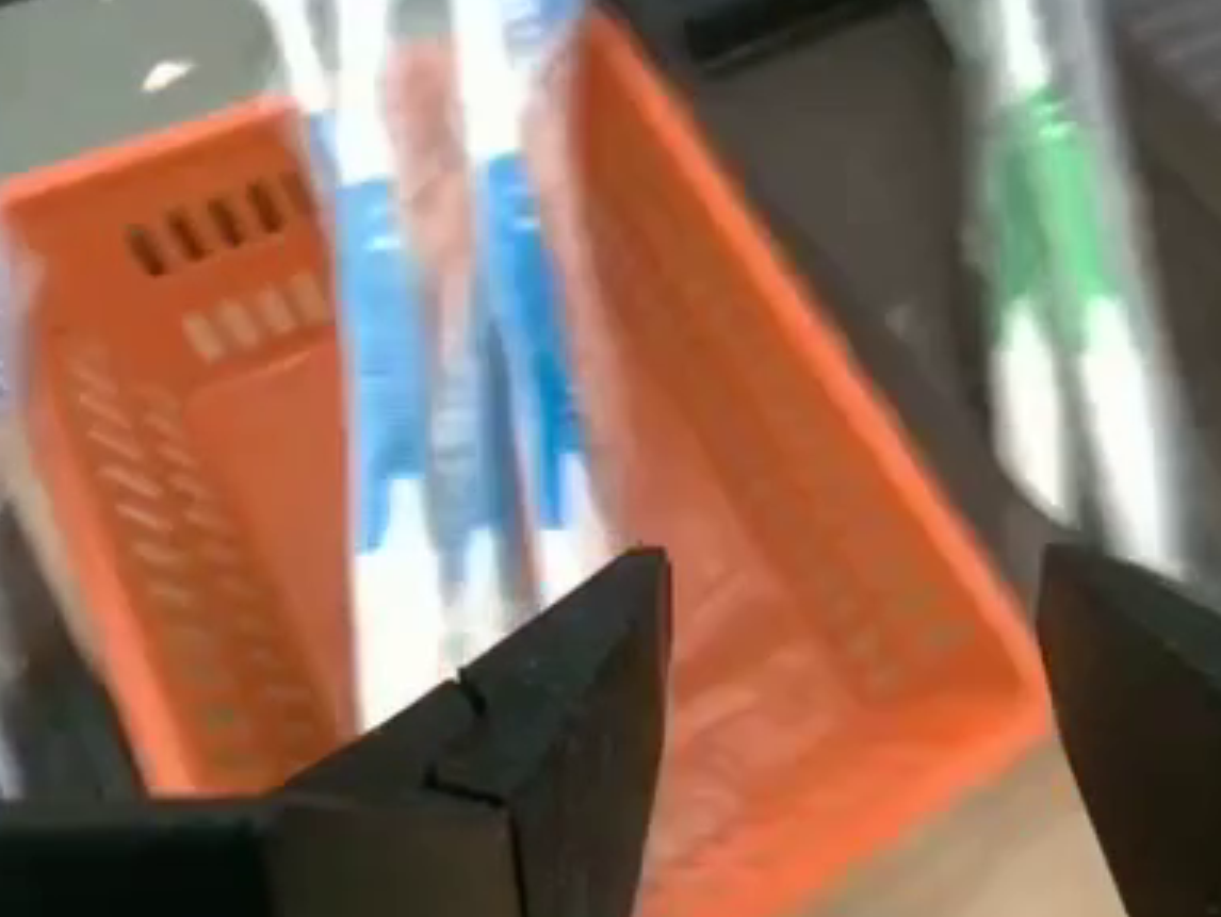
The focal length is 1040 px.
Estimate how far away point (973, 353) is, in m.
0.238
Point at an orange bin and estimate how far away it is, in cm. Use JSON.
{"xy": [855, 656], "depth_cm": 19.4}
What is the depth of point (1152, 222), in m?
0.263
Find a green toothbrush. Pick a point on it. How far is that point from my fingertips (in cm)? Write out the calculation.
Where the fingertips would meet: pixel (849, 581), depth ≈ 11.0 cm
Green toothbrush: pixel (1081, 385), depth ≈ 20.6 cm
Ahead = object depth − fingertip depth = 20.6 − 11.0 = 9.6 cm
Right of the fingertips ≈ 5.5 cm
Down from the fingertips ≈ -2.2 cm
Total distance = √(ahead² + right² + down²) = √(9.6² + 5.5² + (-2.2)²) = 11.3 cm
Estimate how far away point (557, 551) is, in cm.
16.2
